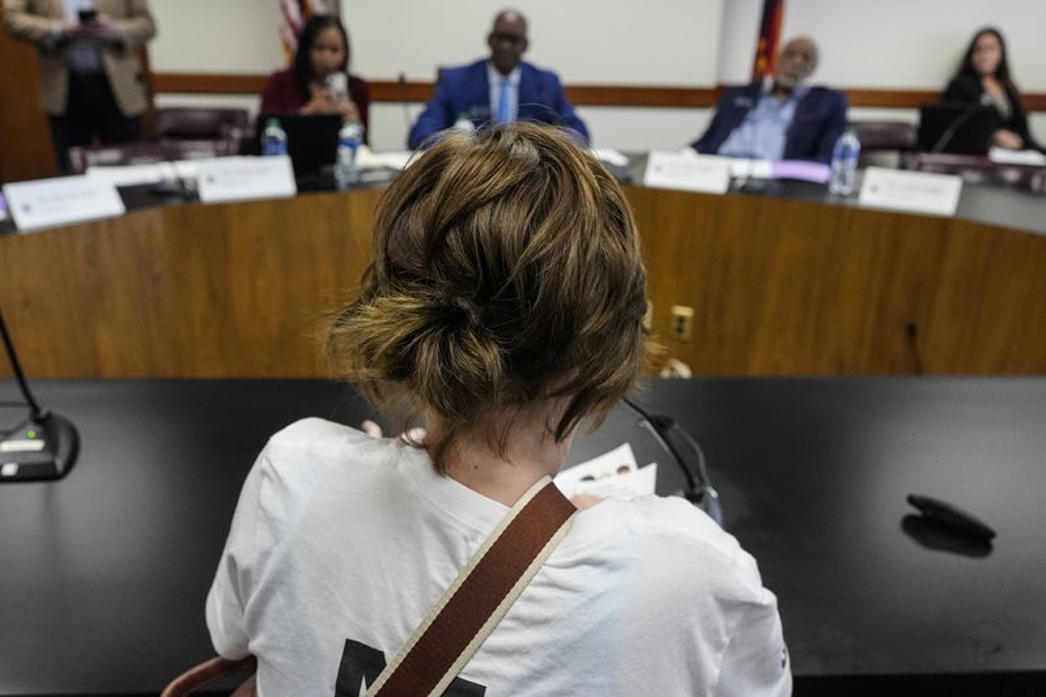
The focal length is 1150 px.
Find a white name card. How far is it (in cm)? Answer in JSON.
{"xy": [910, 191], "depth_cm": 326.2}
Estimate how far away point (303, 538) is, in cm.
145.1
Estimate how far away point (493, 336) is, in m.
1.40
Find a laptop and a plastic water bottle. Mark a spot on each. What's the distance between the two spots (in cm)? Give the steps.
Laptop: pixel (307, 143), depth ≈ 347.5 cm
Plastic water bottle: pixel (845, 164), depth ≈ 355.0 cm
Gap across the image ≈ 163.9 cm
Depth gap = 355.0 − 347.5 = 7.5 cm
Straight-line distance = √(gap across the image² + depth gap²) = √(163.9² + 7.5²) = 164.1 cm
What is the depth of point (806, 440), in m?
2.07
